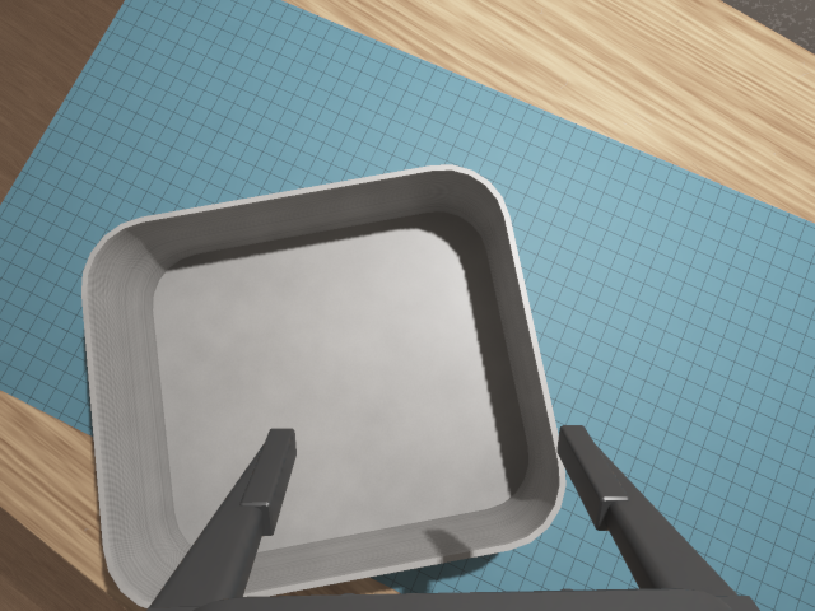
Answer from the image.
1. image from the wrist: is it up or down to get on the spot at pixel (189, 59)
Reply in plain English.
In my own camera frame, to point at the spot at pixel (189, 59) I have to go up.
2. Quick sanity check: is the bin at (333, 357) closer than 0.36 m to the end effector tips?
yes
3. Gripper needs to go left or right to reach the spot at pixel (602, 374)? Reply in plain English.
For alignment with the spot at pixel (602, 374), the direction of travel is right.
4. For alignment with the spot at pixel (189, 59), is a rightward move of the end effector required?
no
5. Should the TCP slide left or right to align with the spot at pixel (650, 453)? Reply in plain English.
Relative to my fingers, the spot at pixel (650, 453) is on my right.
